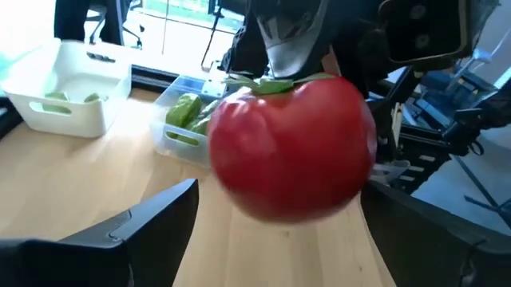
Prompt: Does the tomato surpass 6 in in width? Write 1 for yes and 0 for no.
Response: 0

Prompt: please estimate depth for the tomato
Give it in inches. Digits only.
Response: 3.5

Prompt: If you stretched a string from the tomato near column 291, row 138 straight to the white basket near column 59, row 68, how long would it be, in inches? Digits only.
Response: 23.7

